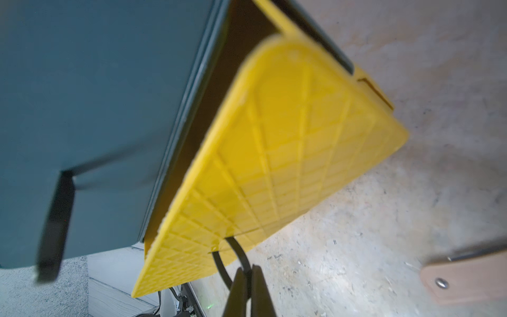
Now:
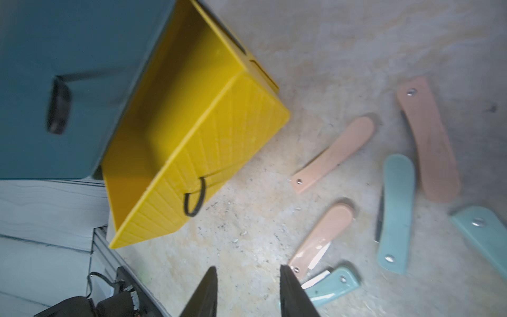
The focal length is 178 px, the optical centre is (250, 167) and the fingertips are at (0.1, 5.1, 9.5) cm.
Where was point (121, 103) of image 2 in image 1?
[158, 179]
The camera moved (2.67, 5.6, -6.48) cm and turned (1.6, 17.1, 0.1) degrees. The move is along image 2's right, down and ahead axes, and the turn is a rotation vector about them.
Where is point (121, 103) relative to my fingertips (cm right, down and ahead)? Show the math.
In image 1: (158, 179)
Lens distortion: small
Without the rotation = (158, 179) rotated by (-1.6, -17.1, -0.1) degrees = (75, 188)
Disparity in y = 188 - 103 = 85 px
Pixels from centre = 188 - 167 = 21 px
Depth = (focal length * move down - pixels from centre * move ahead) / disparity = (178 * 5.6 - 21 * (-6.48)) / 85 = (996.8 - (-136.08)) / 85 = 1132.88 / 85 = 13.3 cm
Right of the camera ≈ -9.6 cm
Down from the camera ≈ -4.5 cm
From the fingertips = (right, down, depth) - fingertips = (-9.6, -4.5, 13.3) - (0.1, 5.1, 9.5) = (-9.7, -9.6, 3.8) cm
Would closing now pinch that exact spot? no
